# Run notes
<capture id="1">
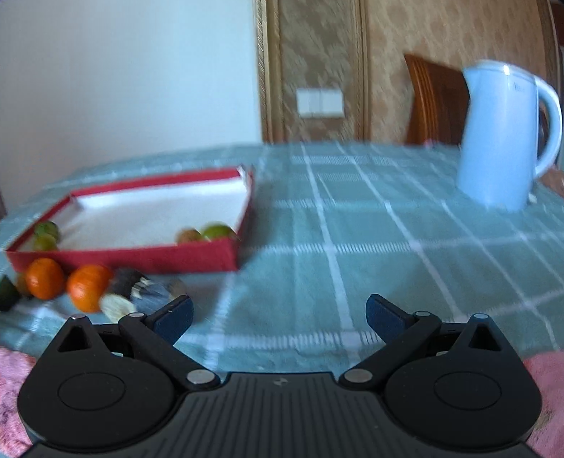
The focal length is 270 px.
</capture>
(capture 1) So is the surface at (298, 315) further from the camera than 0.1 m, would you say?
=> yes
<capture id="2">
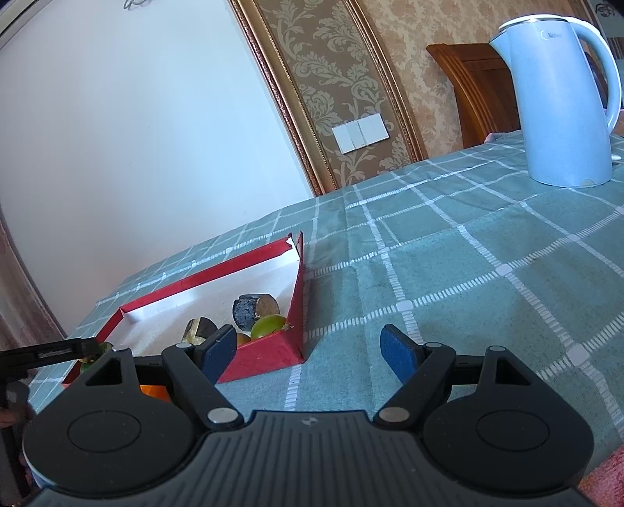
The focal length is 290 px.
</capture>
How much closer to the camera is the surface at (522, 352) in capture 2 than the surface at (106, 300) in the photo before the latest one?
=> 0.025 m
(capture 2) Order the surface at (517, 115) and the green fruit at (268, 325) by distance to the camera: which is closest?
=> the green fruit at (268, 325)
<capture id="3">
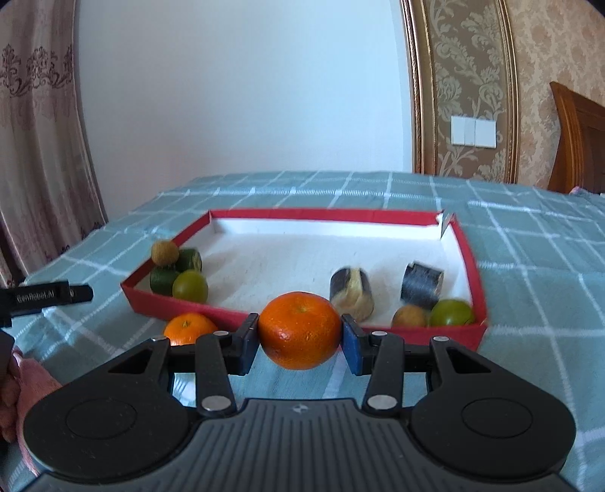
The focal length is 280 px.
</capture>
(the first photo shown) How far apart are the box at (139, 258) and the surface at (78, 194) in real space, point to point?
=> approximately 0.283 m
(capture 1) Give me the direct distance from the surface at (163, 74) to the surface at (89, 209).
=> approximately 0.649 m
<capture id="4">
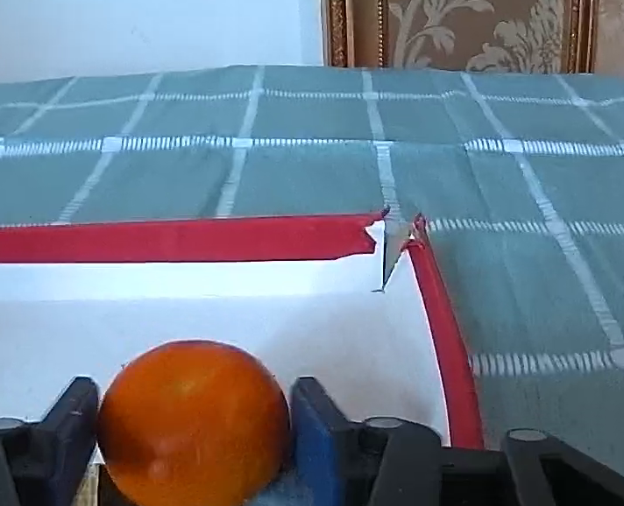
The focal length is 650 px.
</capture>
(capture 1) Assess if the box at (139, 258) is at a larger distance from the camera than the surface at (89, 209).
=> no
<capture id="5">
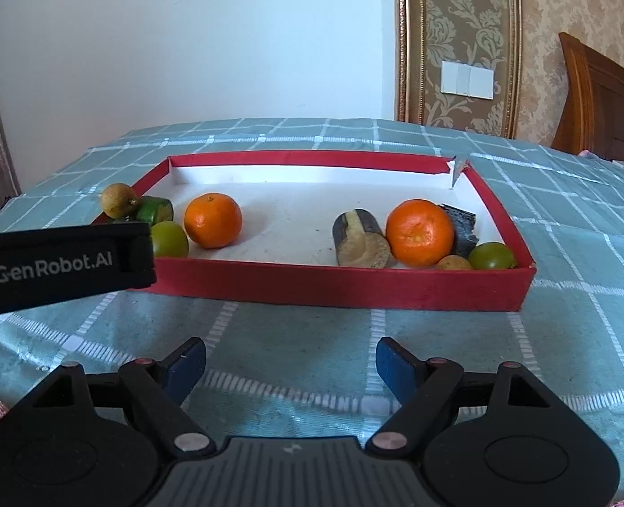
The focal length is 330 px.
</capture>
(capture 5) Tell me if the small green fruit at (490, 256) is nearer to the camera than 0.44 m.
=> yes
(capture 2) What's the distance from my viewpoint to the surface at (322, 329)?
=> approximately 0.237 m
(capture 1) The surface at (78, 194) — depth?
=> approximately 0.361 m
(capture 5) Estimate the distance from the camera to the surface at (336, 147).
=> approximately 0.468 m
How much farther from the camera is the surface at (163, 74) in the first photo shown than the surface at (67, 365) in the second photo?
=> 0.392 m
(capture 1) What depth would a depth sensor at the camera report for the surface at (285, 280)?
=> approximately 0.217 m
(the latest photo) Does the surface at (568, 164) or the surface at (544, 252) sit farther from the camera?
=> the surface at (568, 164)
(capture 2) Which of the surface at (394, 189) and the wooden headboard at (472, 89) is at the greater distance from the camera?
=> the wooden headboard at (472, 89)
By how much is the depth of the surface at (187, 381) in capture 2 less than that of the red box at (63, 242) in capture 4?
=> 0.197 m
